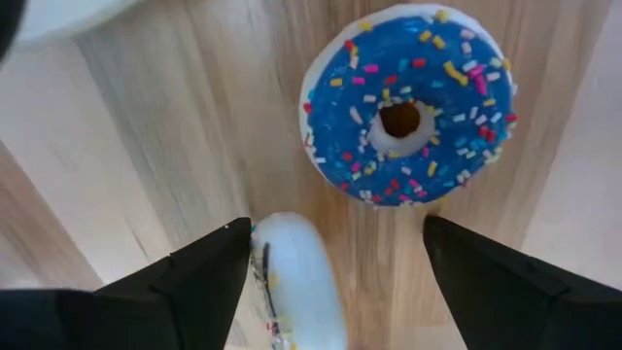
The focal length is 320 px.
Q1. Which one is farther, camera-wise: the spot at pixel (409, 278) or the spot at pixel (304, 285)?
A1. the spot at pixel (409, 278)

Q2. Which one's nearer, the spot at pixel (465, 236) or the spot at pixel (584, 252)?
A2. the spot at pixel (465, 236)

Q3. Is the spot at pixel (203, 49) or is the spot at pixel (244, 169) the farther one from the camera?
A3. the spot at pixel (244, 169)

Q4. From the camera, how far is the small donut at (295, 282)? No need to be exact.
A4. about 4 inches

